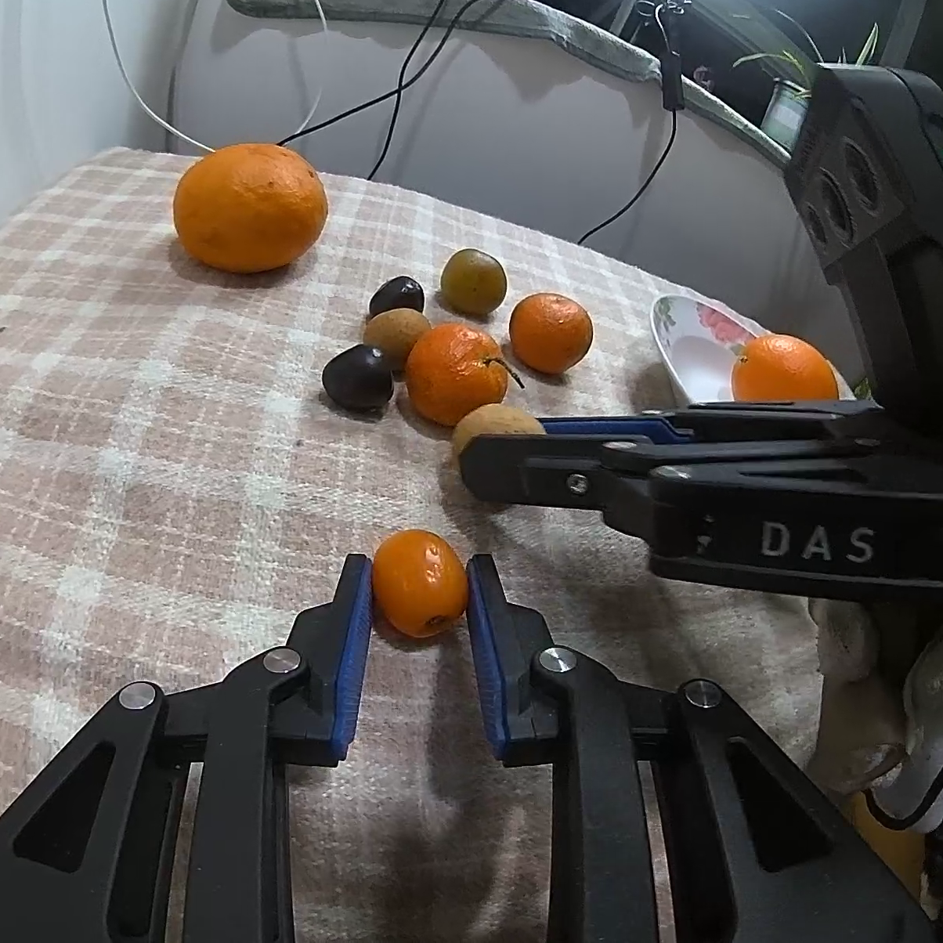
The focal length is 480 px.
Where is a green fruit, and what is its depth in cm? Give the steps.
Position in the image: (475, 280)
Endpoints: (443, 268), (503, 298)
Apparent span = sqrt((503 - 443)^2 + (298 - 268)^2) = 67 px
True span ≈ 3.2 cm
Distance from the camera = focal length * true span / apparent span = 480 * 3.2 / 67 = 22.9 cm
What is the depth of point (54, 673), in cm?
8.2
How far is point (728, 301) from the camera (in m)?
0.561
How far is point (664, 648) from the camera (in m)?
0.138
